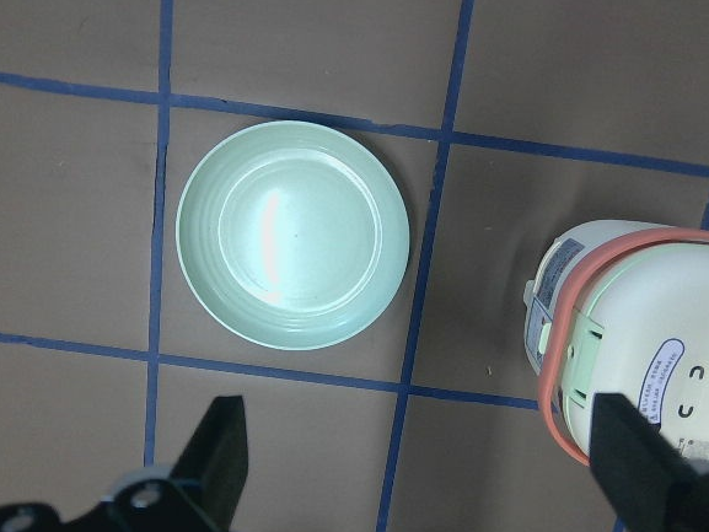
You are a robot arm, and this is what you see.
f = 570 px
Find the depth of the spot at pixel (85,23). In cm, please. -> 49.0 cm.
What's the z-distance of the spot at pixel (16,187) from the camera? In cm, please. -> 51.7 cm.
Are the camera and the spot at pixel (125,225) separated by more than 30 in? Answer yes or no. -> No.
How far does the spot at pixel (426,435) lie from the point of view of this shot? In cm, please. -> 54.3 cm.
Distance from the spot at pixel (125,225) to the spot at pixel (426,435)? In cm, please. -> 34.1 cm.
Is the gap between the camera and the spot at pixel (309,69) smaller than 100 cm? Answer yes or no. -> Yes.
